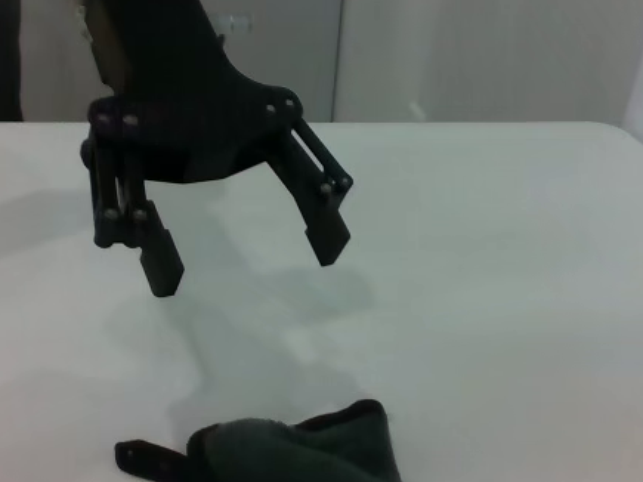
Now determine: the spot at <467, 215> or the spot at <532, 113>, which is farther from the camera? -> The spot at <532, 113>
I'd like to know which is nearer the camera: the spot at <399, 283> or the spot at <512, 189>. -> The spot at <399, 283>
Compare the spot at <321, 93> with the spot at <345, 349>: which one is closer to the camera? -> The spot at <345, 349>
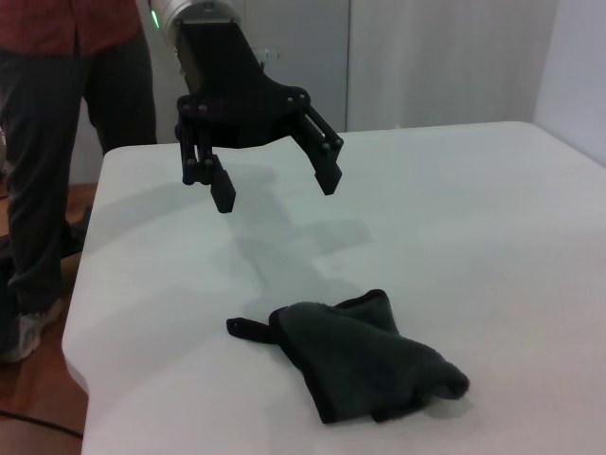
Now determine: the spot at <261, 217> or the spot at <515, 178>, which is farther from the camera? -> The spot at <515, 178>
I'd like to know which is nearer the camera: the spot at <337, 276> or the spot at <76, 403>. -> The spot at <337, 276>
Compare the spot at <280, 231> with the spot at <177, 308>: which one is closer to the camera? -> The spot at <177, 308>
